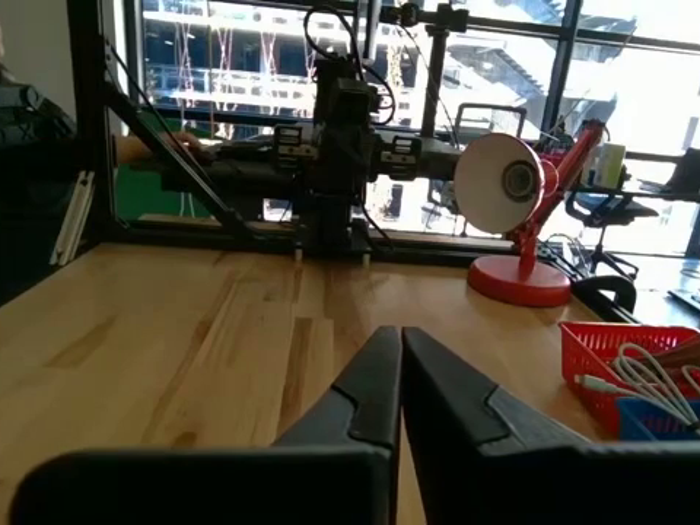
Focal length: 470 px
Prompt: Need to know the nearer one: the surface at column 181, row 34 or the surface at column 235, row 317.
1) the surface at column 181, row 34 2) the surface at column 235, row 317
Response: 2

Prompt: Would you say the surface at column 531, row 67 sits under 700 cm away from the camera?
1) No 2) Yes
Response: 2

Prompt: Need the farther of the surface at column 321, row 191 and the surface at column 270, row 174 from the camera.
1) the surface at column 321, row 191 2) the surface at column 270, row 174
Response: 2

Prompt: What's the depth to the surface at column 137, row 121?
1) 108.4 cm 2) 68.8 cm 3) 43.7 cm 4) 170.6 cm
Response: 2

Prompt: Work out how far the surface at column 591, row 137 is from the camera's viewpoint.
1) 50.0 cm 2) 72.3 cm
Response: 2

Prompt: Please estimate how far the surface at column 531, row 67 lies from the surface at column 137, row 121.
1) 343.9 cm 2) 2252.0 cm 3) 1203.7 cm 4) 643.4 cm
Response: 1

